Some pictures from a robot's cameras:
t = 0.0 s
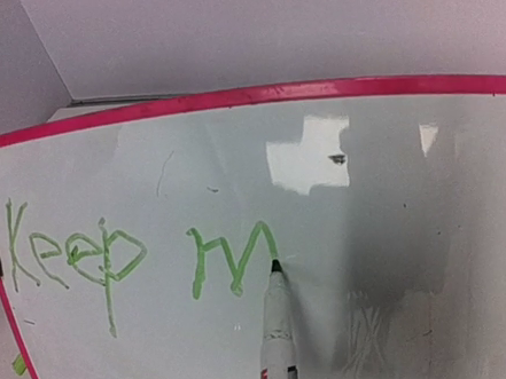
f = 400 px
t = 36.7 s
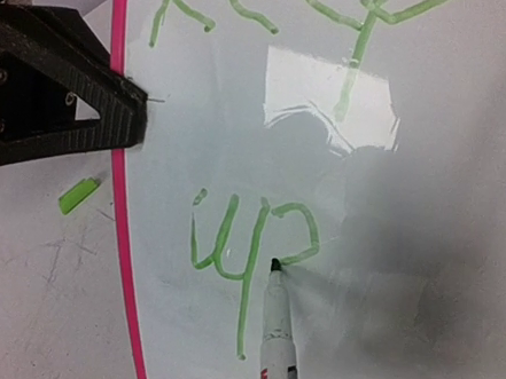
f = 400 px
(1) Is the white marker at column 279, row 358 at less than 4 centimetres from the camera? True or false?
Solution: False
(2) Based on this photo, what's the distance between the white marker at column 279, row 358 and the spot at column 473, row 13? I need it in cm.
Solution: 10.6 centimetres
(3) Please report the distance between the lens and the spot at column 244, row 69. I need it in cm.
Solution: 11.6 centimetres
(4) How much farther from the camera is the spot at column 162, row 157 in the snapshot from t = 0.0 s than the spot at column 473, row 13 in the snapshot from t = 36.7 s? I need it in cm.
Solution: 5.5 centimetres
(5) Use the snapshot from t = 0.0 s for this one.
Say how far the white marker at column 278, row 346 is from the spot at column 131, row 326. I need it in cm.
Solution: 8.5 centimetres
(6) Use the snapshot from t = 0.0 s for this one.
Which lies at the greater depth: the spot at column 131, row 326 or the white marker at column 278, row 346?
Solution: The spot at column 131, row 326
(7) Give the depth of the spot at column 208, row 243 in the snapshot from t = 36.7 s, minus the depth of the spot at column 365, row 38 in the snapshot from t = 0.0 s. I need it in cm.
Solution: -35.5 centimetres
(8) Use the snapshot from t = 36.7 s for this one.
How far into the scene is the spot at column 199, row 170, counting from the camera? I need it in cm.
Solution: 13.4 centimetres
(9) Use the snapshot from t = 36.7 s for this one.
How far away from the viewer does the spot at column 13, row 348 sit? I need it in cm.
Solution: 26.6 centimetres
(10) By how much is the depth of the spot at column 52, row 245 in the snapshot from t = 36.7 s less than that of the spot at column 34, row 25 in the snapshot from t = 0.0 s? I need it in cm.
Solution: 37.6 centimetres
